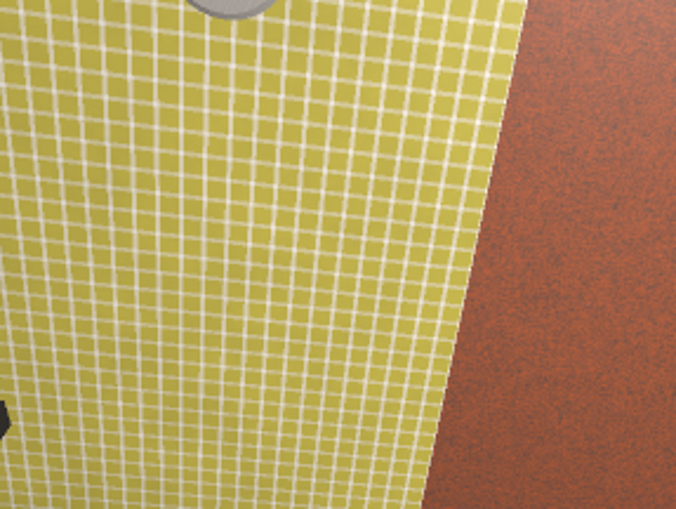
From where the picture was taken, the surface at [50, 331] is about 642 millimetres away.
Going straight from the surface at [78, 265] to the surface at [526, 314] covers 1123 millimetres.
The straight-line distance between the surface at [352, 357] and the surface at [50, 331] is 256 millimetres.
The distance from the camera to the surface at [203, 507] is 739 millimetres.
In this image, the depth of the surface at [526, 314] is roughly 1539 millimetres.
